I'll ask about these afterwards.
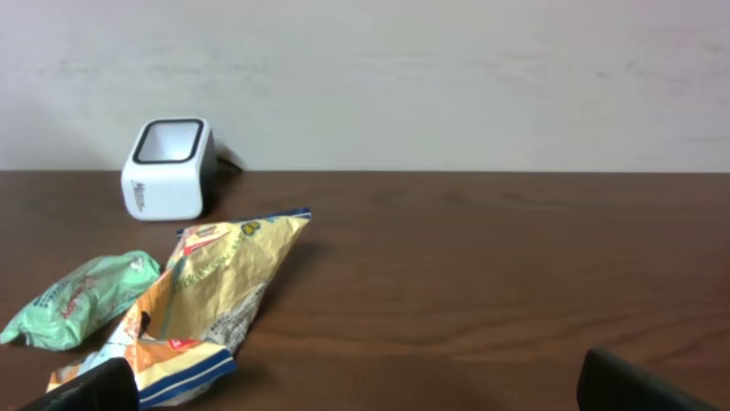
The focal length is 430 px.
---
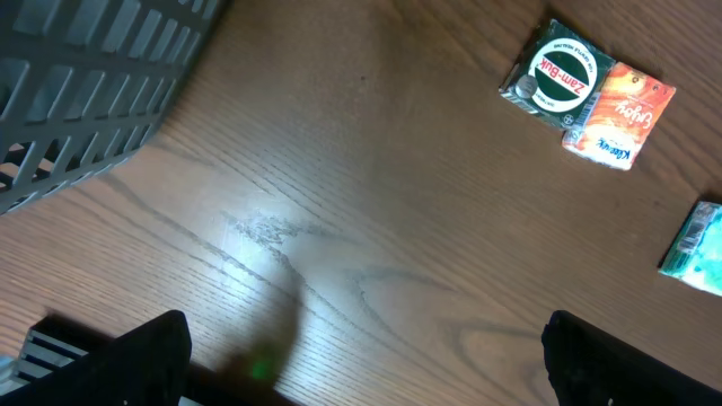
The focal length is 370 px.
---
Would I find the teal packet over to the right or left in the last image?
right
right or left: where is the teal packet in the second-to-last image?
left
